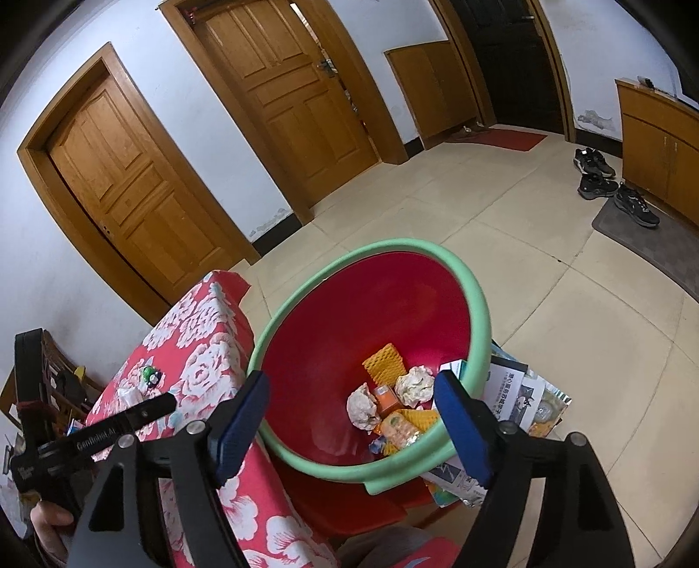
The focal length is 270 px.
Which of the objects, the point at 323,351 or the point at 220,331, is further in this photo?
the point at 323,351

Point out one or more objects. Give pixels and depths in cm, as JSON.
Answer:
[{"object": "red bin", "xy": [475, 306], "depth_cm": 18.3}, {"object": "doors", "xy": [288, 96], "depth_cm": 144.5}]

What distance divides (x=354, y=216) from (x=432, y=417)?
1405 millimetres

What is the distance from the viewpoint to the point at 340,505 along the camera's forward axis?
0.682 feet

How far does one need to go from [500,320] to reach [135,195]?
2.188m

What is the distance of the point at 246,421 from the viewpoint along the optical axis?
87mm

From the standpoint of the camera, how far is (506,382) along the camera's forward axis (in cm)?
35.5

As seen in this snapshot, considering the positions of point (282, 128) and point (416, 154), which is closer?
point (282, 128)

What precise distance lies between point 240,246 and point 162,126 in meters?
0.986

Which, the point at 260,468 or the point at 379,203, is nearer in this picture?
the point at 260,468

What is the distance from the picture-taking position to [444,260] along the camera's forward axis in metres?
0.223

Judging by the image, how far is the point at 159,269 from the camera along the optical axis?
166.4cm

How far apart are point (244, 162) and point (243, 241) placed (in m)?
0.525

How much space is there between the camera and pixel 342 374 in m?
0.398

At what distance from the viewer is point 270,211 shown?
5.375ft

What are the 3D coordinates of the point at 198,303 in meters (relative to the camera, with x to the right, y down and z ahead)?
(-0.250, -0.001, 0.393)

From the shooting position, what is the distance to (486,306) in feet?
0.604

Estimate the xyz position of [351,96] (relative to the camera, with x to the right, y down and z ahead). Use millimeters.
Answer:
(9, -1599, 1620)
